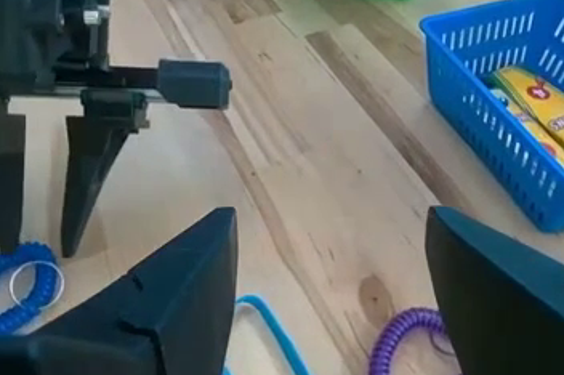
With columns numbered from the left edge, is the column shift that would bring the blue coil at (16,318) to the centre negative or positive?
positive
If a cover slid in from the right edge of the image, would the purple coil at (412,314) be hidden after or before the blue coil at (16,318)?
before
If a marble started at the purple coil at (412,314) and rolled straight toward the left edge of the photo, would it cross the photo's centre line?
yes
